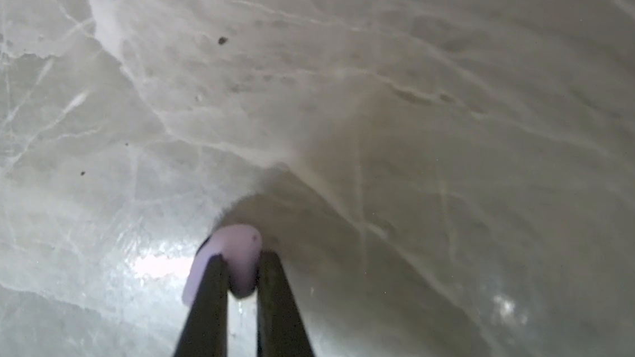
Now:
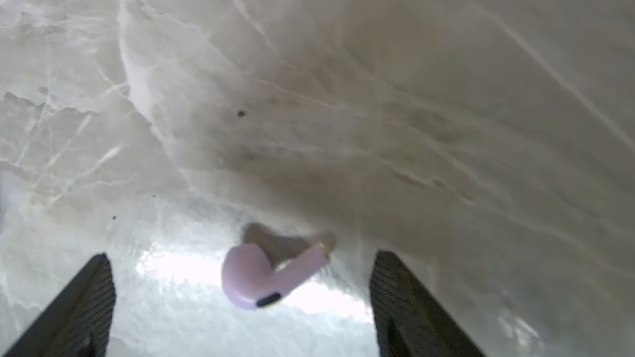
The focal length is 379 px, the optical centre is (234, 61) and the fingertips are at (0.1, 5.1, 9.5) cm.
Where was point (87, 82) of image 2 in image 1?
[47, 23]
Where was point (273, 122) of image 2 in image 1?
[258, 47]
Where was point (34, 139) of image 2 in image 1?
out of view
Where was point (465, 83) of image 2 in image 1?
out of view
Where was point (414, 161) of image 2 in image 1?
[417, 75]
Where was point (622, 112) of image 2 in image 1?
out of view
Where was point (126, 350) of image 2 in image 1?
[101, 321]
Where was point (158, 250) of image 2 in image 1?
[132, 205]
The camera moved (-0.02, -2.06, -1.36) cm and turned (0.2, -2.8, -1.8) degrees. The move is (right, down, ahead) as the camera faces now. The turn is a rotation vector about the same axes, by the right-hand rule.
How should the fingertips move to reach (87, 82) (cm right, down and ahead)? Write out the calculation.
In image 1: (47, 23)
Lens distortion: small
Without the rotation = (47, 23) rotated by (-0.2, 2.8, 1.8) degrees = (71, 20)
Shift in y = 20 − 82 = -62 px
Pixels from centre = 20 − 61 = -41 px
Depth = (focal length × move down − pixels from centre × move ahead) ÷ shift = (379 × (-2.06) − (-41) × (-1.36)) ÷ (-62) = (-780.74 − 55.76) ÷ (-62) = -836.5 ÷ (-62) = 13.5 cm
Right of the camera = (x − centre x) × depth ÷ focal length = (87 − 234) × 13.5 ÷ 379 = -5.2 cm
Down from the camera = (y − centre y) × depth ÷ focal length = (82 − 61) × 13.5 ÷ 379 = 0.7 cm
Offset = (right, down, depth) − fingertips = (-5.2, 0.7, 13.5) − (0.1, 5.1, 9.5) = (-5.3, -4.4, 4.0) cm
Is that point where the fingertips would close? no
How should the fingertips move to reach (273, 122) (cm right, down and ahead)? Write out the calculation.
In image 1: (258, 47)
Lens distortion: small
Without the rotation = (258, 47) rotated by (-0.2, 2.8, 1.8) degrees = (277, 49)
Shift in y = 49 − 122 = -73 px
Pixels from centre = 49 − 61 = -12 px
Depth = (focal length × move down − pixels from centre × move ahead) ÷ shift = (379 × (-2.06) − (-12) × (-1.36)) ÷ (-73) = (-780.74 − 16.32) ÷ (-73) = -797.06 ÷ (-73) = 10.9 cm
Right of the camera ≈ 1.1 cm
Down from the camera ≈ 1.6 cm
Offset = (right, down, depth) − fingertips = (1.1, 1.6, 10.9) − (0.1, 5.1, 9.5) = (1.0, -3.5, 1.4) cm
Is that point where the fingertips would close? no
